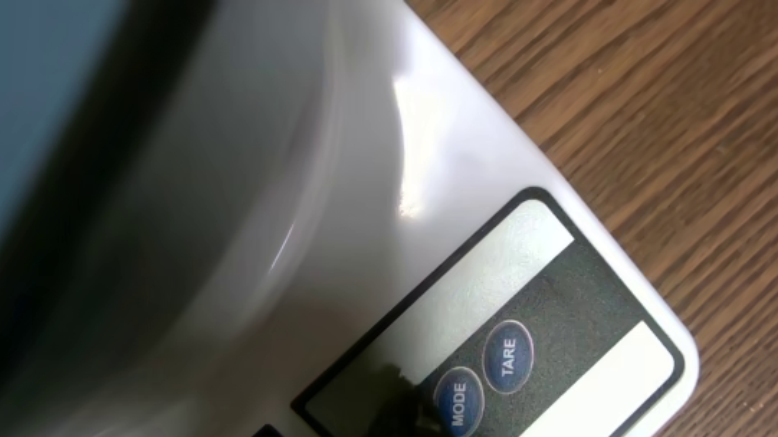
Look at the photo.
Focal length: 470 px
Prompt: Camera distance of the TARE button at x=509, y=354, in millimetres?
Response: Estimated at 100 millimetres.

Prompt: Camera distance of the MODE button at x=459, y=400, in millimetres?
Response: Estimated at 99 millimetres.

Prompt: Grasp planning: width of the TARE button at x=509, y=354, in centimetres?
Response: The TARE button at x=509, y=354: about 1.1 centimetres.

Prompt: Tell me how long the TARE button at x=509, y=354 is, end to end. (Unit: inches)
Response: Estimated 0.6 inches.

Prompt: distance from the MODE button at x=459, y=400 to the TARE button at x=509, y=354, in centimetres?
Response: It's about 1.4 centimetres.

